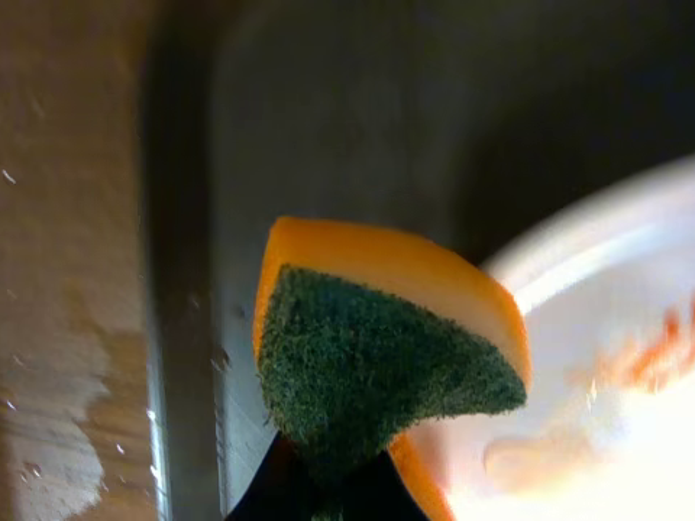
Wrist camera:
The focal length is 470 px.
Q: How far into the scene is the point at (162, 281), counting from the camera? Reply in plain English.
A: The point at (162, 281) appears at a camera distance of 150 mm.
Q: How far into the scene is the point at (527, 472), counting from the camera? Reply in plain English.
A: The point at (527, 472) appears at a camera distance of 123 mm.
Q: How far into the scene is the point at (507, 443), counting from the camera? Reply in plain English.
A: The point at (507, 443) appears at a camera distance of 123 mm.
Q: How far into the scene is the point at (102, 180), counting from the camera? Reply in plain English.
A: The point at (102, 180) appears at a camera distance of 152 mm.
Q: How far into the scene is the point at (592, 398), counting from the camera? Reply in plain English.
A: The point at (592, 398) appears at a camera distance of 115 mm.
